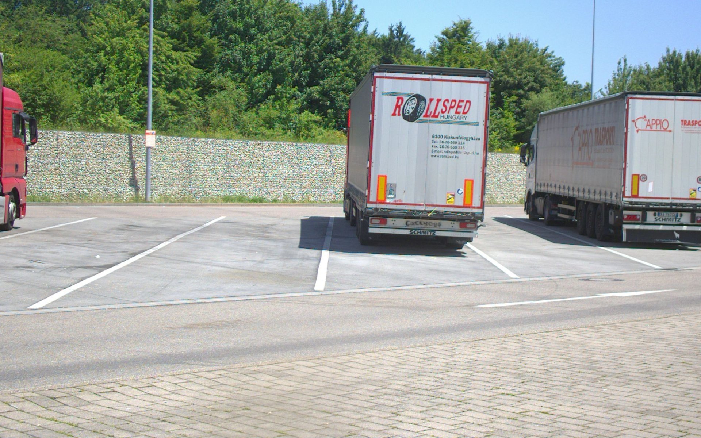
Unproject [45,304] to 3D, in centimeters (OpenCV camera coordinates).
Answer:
(-387, 115, 1598)

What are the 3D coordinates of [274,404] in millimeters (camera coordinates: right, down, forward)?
(-483, 1231, 8136)

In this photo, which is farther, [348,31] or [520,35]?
[520,35]

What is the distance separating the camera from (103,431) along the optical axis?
707 centimetres

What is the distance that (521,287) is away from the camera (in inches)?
807

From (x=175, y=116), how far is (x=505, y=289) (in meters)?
34.7

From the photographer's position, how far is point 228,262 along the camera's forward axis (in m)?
22.9

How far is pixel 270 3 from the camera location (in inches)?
2267

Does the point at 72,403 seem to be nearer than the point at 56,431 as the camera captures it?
No

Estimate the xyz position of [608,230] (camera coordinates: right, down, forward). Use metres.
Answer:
(7.33, 0.43, 35.27)

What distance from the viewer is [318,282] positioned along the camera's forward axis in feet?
66.3

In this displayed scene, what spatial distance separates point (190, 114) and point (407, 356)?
44027 mm

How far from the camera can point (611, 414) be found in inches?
322

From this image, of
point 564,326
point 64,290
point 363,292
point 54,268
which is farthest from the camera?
point 54,268

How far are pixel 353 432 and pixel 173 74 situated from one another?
46830mm

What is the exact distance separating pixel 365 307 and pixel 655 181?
17.6 metres

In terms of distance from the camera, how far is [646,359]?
10527 millimetres

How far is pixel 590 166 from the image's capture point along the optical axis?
3761 centimetres

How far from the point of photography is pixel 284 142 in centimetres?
5371

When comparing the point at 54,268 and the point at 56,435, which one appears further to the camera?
the point at 54,268

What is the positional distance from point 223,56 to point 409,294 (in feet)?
126

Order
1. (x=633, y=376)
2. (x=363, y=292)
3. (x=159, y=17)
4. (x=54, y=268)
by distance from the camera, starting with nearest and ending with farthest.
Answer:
(x=633, y=376)
(x=363, y=292)
(x=54, y=268)
(x=159, y=17)

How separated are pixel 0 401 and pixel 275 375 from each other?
83.4 inches
